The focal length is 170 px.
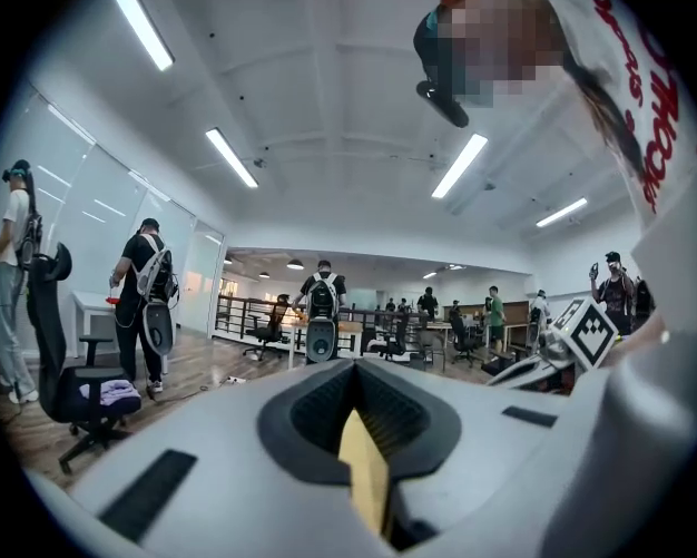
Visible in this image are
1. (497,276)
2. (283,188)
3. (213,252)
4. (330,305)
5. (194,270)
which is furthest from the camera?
(497,276)

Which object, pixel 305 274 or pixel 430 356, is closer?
pixel 430 356

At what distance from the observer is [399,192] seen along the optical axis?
11.009 ft

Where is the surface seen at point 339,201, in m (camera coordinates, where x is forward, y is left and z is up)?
(3.550, 0.214, 1.750)

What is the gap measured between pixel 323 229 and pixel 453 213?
9.805 feet

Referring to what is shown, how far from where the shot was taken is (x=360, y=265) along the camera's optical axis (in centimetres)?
484.6

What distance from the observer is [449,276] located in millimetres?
4553

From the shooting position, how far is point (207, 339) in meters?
2.772

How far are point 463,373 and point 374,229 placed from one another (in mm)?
3179

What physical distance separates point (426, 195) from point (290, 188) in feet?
10.245

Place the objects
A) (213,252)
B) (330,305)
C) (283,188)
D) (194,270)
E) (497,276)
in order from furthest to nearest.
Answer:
(497,276)
(283,188)
(213,252)
(194,270)
(330,305)

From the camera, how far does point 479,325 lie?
437.1 centimetres

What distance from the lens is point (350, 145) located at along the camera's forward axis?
2419 millimetres

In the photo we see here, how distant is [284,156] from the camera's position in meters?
2.651

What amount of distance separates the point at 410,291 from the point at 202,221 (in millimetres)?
5233

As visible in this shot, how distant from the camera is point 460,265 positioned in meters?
3.293

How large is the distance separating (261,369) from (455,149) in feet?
14.926

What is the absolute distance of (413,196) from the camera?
340.0cm

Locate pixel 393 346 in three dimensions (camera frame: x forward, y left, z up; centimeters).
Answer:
(247.5, -70.6, -107.0)

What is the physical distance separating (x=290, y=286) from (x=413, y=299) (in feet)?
11.887

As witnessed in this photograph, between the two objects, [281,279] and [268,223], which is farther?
[281,279]

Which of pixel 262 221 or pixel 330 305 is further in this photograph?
pixel 262 221

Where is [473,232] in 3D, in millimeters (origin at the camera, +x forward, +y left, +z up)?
(3384, -2997, 1123)
